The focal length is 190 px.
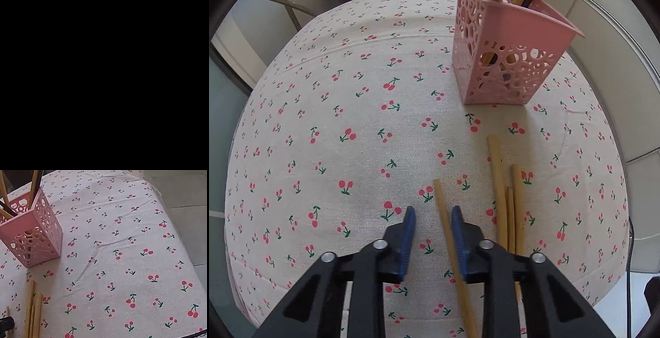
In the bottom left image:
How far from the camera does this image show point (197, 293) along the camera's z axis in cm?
20.7

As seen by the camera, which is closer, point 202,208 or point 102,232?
point 102,232

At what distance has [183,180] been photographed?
860 millimetres

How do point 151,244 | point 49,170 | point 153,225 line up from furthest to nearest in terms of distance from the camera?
point 49,170, point 153,225, point 151,244

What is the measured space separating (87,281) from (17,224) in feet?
0.42

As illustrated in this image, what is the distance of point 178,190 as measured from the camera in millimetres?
806

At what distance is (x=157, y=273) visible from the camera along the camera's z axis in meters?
0.24

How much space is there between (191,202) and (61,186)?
545 millimetres

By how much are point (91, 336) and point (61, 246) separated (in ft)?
0.55

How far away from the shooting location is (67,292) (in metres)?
0.26

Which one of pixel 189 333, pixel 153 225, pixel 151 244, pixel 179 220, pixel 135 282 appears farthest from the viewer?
pixel 179 220

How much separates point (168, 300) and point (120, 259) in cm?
9.2

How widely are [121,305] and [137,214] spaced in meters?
0.17

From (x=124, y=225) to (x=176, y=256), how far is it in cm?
10.5

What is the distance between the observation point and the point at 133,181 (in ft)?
1.36

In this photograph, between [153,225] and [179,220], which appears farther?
[179,220]

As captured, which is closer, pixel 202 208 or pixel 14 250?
pixel 14 250

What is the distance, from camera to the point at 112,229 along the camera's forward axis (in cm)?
31.4

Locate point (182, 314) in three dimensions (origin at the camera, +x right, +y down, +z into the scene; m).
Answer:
(0.091, 0.068, 0.195)

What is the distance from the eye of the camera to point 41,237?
267 millimetres

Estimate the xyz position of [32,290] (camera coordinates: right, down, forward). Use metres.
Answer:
(-0.111, 0.050, 0.274)

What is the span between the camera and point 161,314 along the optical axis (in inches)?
7.97

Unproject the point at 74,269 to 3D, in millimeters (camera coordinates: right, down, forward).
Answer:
(-42, 21, 280)
